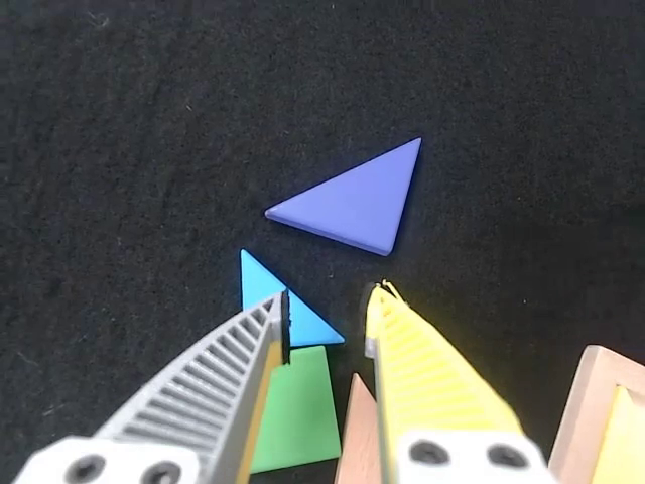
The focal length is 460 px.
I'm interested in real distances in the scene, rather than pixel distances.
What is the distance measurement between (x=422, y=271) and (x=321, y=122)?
7.0cm

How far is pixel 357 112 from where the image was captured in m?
0.185

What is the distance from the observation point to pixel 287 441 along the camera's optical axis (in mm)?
145

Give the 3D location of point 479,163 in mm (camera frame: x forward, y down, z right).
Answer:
(184, -29, 67)

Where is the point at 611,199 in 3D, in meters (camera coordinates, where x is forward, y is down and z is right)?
(0.184, -0.015, 0.120)

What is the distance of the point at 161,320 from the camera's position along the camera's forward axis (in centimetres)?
15.9

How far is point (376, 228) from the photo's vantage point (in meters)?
0.166

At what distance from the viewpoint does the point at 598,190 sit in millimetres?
185

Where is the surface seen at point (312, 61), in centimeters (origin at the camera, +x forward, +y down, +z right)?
(18.9, -7.2, 0.1)

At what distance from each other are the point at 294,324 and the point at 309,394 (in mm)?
23

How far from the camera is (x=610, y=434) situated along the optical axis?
157 millimetres

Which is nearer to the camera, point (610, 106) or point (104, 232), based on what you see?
point (104, 232)

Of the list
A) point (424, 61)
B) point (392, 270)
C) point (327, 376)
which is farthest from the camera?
point (424, 61)

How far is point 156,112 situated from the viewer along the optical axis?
177 millimetres

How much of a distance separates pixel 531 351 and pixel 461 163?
0.246 feet

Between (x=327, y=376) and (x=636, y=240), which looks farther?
(x=636, y=240)

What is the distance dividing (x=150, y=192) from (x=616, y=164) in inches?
7.30

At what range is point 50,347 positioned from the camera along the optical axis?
0.154 meters

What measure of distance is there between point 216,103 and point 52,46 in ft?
0.222

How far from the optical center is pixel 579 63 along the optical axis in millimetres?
199

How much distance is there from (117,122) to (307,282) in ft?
0.310

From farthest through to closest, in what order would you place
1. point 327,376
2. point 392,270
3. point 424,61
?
point 424,61, point 392,270, point 327,376

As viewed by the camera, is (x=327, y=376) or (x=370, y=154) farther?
(x=370, y=154)
